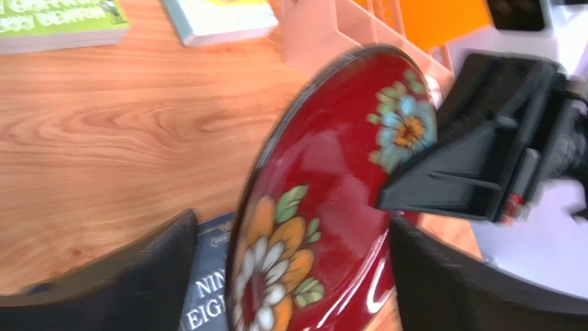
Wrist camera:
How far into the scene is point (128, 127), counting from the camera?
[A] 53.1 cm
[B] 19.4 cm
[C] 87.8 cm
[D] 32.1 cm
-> D
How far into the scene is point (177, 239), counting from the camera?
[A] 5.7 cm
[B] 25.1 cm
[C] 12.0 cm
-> C
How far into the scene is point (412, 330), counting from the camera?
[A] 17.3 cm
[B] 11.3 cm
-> B
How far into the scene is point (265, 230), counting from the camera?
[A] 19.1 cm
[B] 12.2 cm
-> B
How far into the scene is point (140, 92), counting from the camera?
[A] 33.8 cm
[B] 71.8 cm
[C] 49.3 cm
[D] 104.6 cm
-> A
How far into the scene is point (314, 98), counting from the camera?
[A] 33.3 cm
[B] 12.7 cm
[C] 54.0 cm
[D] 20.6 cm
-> B
